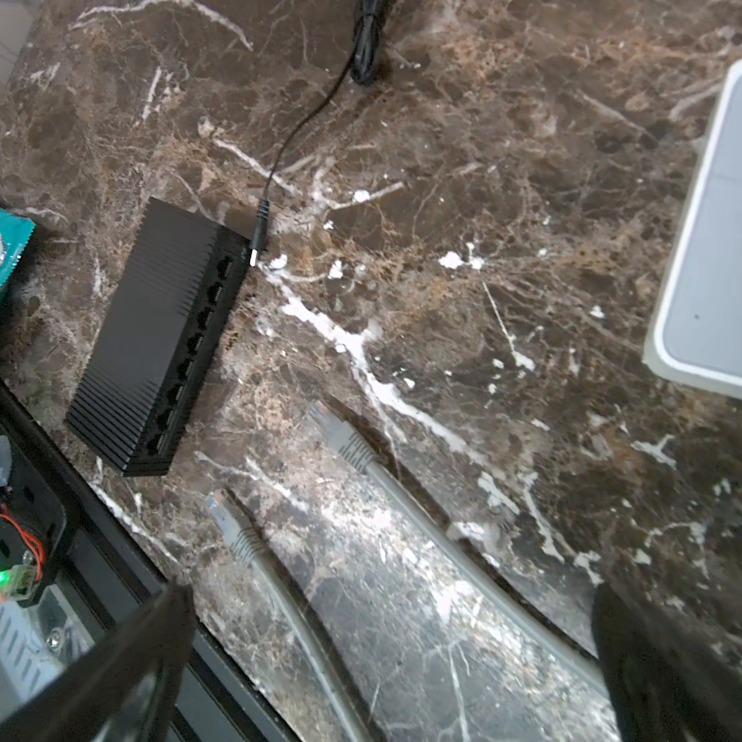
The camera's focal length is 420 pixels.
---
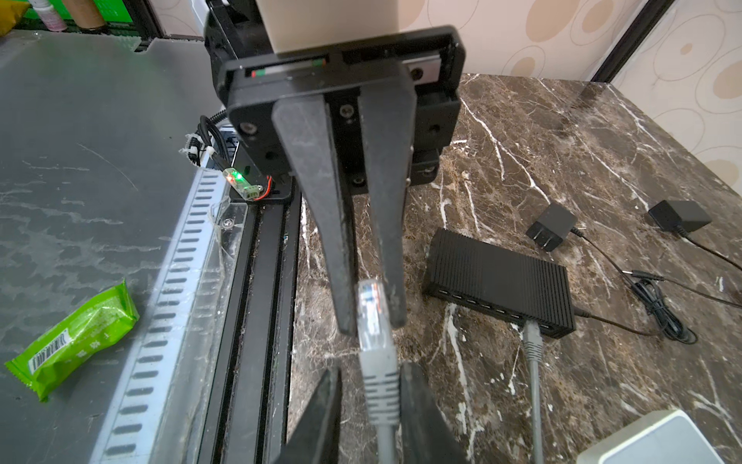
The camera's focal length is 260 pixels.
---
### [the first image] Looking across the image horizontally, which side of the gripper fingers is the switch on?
Left.

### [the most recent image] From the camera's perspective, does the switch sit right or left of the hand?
Right.

